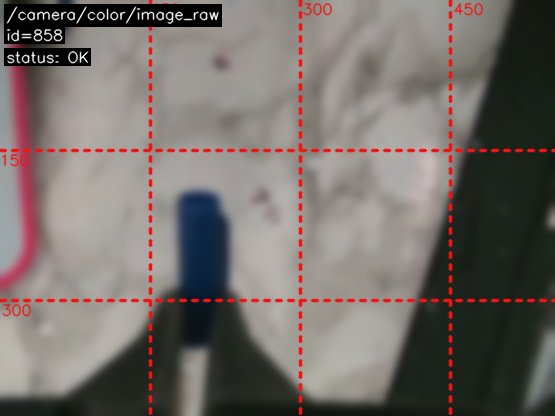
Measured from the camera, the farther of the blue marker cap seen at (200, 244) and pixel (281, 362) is pixel (281, 362).
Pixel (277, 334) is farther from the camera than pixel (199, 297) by 13.8 centimeters.
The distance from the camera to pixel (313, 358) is 27.5 centimeters.
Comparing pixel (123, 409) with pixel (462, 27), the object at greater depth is pixel (462, 27).
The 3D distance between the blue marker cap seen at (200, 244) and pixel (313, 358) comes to 16.1 centimeters.
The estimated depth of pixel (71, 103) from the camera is 29.6 centimeters.
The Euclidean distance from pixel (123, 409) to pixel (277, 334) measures 21.2 centimeters.
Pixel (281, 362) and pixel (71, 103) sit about 18.0 centimeters from each other.
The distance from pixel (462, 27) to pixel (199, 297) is 24.2 centimeters.
